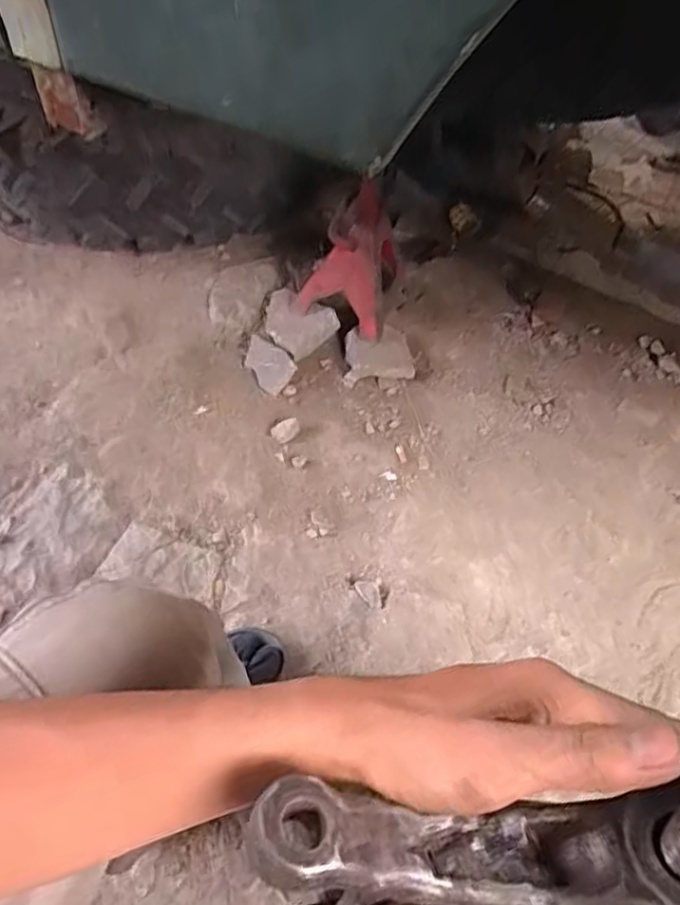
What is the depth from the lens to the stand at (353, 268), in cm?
104.0
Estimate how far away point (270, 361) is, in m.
1.060
